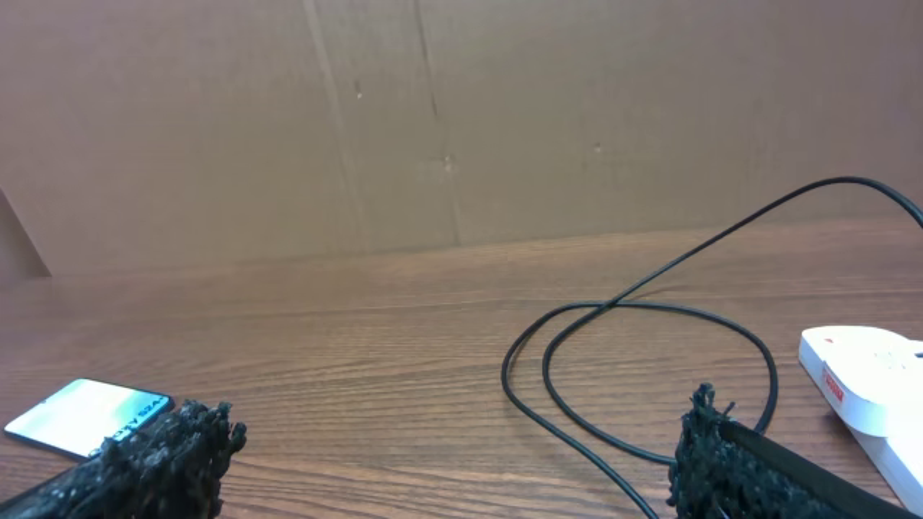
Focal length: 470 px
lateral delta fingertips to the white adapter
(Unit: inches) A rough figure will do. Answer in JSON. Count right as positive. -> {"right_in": 9}
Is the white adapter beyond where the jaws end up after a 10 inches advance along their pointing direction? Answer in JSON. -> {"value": false}
